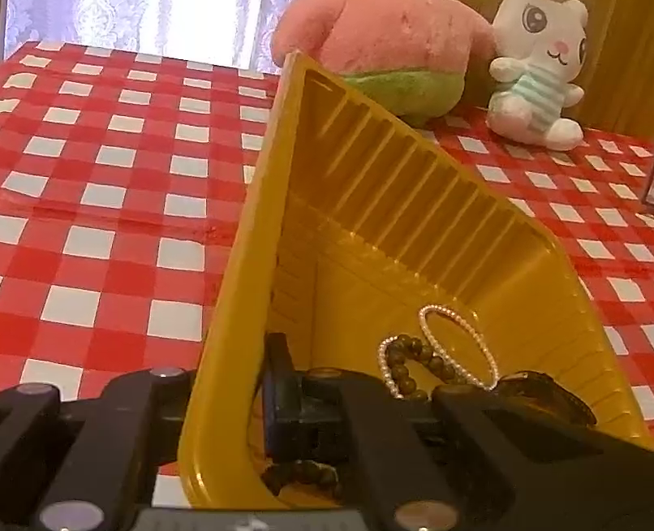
If you stretched a string from the surface at (418,367) straight to the surface at (21,175), how long would it be? (Unit: millimetres) Number only.
=> 279
In this picture, how far from the camera is the surface at (552,135)? (Unit: millimetres) Number only.
=> 584
Where along the depth axis is the table seen at (72,252), counting from the camera? (Unit: millimetres) Number only.
=> 320
Say the depth of the yellow tray seen at (397,203). (Unit: millimetres) Number only.
=> 337
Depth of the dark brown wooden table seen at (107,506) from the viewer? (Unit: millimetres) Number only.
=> No dark brown wooden table in this image.
